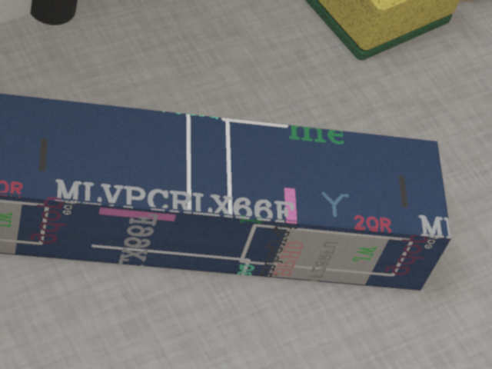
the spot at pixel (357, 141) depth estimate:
53.3 cm
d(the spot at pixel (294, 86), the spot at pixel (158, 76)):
5.9 cm
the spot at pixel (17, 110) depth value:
50.7 cm
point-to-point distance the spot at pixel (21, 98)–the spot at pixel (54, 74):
6.2 cm
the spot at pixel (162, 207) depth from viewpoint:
49.5 cm
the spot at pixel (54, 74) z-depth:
57.2 cm
